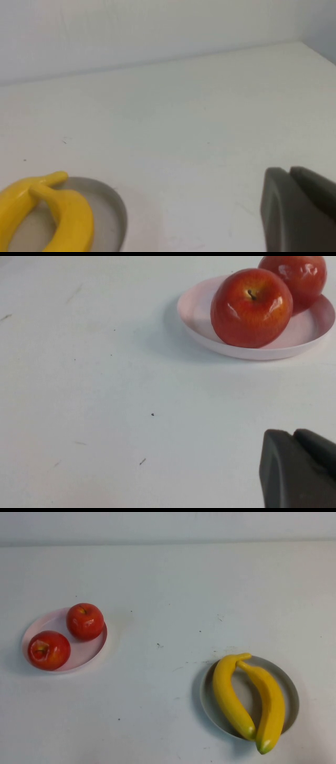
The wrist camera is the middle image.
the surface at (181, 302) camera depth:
41 cm.
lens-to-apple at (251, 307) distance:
30 cm.
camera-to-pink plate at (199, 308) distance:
42 cm.
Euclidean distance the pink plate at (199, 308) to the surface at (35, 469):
28 cm.
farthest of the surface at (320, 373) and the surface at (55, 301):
The surface at (55, 301).
